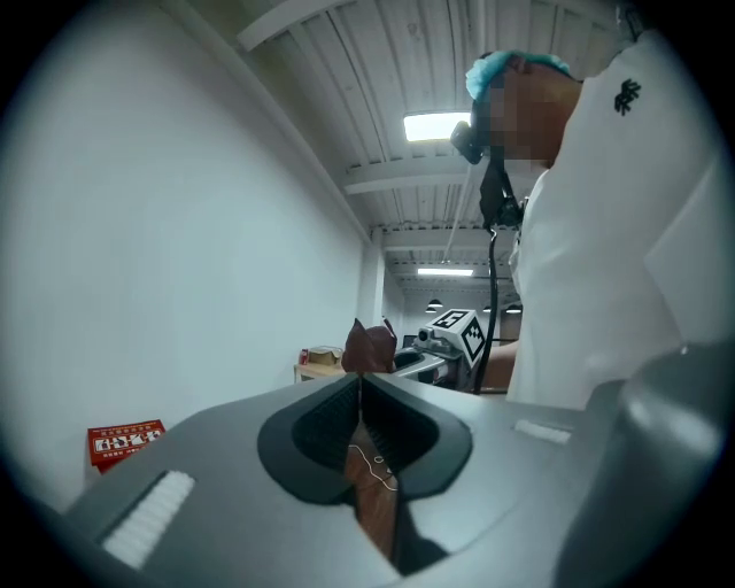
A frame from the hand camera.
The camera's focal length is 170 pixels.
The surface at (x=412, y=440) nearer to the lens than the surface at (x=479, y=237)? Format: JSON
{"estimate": true}
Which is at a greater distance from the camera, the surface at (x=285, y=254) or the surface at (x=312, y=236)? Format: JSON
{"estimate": "surface at (x=312, y=236)"}
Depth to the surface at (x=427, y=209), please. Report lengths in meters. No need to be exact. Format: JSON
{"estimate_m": 2.23}
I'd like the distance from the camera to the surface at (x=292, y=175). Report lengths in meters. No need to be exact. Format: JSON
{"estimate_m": 1.03}
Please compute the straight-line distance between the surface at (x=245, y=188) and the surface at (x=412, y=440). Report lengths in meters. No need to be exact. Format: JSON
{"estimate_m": 1.14}
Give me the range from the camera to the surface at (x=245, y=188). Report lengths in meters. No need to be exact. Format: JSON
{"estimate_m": 0.73}
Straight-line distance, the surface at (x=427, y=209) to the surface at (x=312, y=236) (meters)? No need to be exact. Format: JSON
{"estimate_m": 1.73}
